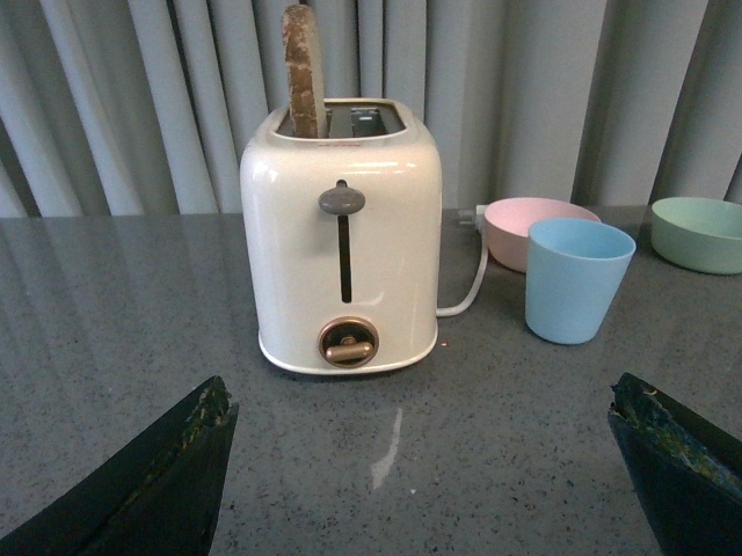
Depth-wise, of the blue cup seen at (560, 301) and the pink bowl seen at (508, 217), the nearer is the blue cup.
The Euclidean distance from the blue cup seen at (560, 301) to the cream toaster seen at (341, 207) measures 19.8 cm.
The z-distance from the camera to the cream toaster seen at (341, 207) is 22.9 cm.
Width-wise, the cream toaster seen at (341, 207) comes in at 11.6 cm.
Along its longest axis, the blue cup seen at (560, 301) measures 10.0 cm.
